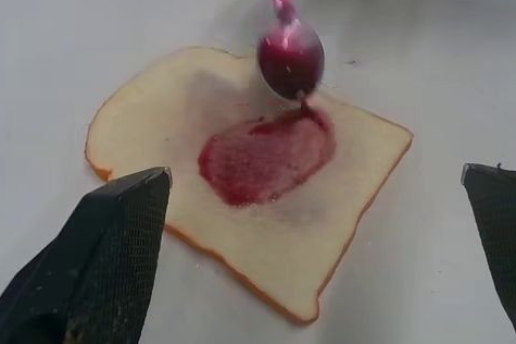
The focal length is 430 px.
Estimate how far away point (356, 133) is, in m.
0.208
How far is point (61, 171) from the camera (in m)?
0.190
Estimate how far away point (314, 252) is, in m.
0.170
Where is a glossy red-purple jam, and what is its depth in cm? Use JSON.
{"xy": [264, 158], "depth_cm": 19.4}
